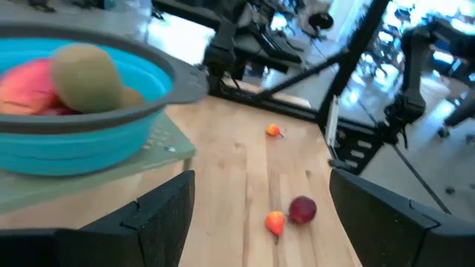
Is a rightward sweep from the image centre the one that risks meeting the tan-green oval fruit @ [86, 78]?
1. yes
2. no
2. no
Would swinging the camera left bring the blue bowl @ [73, 144] closer to the middle of the image?
1. no
2. yes
2. yes
